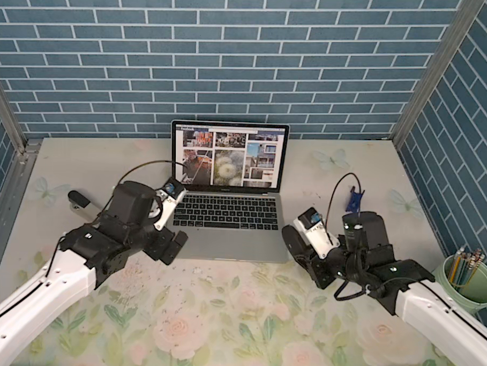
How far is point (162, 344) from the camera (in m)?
0.850
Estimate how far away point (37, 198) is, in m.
1.098
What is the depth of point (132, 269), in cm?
96.1
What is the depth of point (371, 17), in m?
0.957
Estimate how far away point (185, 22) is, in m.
0.968
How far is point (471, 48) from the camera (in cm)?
94.1
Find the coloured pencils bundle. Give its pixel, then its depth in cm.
(465, 263), 78.1 cm
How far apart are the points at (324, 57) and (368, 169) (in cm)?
37.2
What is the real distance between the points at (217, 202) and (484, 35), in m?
0.739
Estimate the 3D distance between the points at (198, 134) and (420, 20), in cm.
61.0
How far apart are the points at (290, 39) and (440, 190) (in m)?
0.571
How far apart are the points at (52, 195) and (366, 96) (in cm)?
93.5
